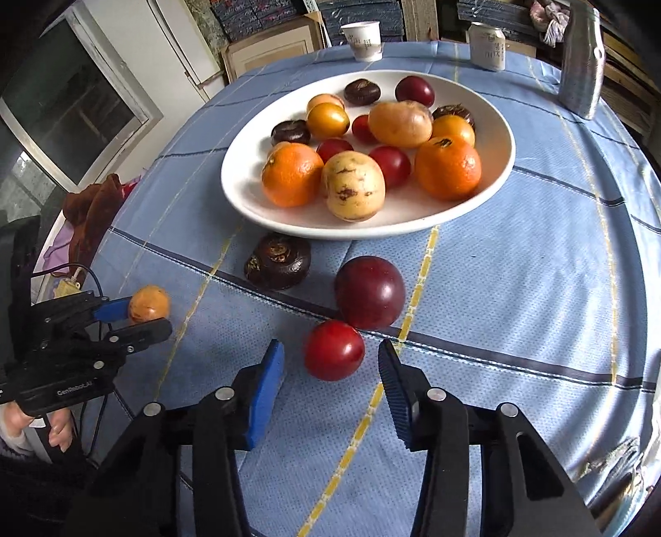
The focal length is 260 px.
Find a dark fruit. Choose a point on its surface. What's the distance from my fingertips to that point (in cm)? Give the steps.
Where the fingertips would meet: pixel (334, 352), depth ≈ 12.9 cm
Dark fruit: pixel (370, 293), depth ≈ 12.0 cm
Forward = object depth − fingertip depth = 12.0 − 12.9 = -0.9 cm
Right of the fingertips ≈ 1.7 cm
Down from the fingertips ≈ -3.1 cm
Total distance = √(forward² + right² + down²) = √((-0.9)² + 1.7² + (-3.1)²) = 3.6 cm
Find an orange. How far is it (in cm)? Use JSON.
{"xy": [292, 170], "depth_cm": 15.2}
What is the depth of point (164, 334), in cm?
15.5
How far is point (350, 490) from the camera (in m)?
0.106
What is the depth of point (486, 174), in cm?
13.4
